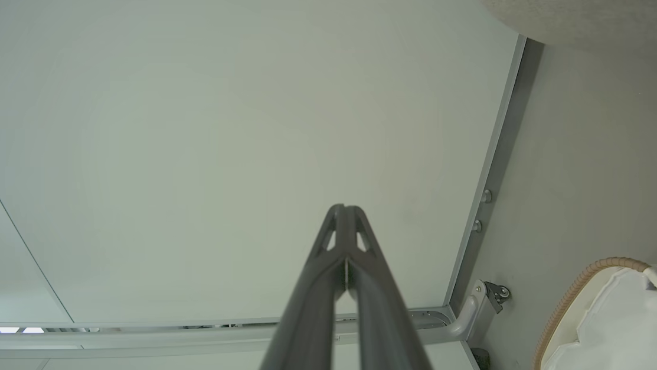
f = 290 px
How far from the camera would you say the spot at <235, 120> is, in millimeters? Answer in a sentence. The camera is separated from the spot at <235, 120> by 620 millimeters.
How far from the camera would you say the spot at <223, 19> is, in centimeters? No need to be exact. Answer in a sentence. From where the picture was taken, the spot at <223, 19> is about 54 centimeters away.
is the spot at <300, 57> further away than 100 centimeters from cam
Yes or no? no
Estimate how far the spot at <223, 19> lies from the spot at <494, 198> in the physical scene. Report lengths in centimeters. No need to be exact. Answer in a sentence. Measured point to point, the spot at <494, 198> and the spot at <223, 19> are 77 centimeters apart.
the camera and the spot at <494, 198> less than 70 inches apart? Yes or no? yes
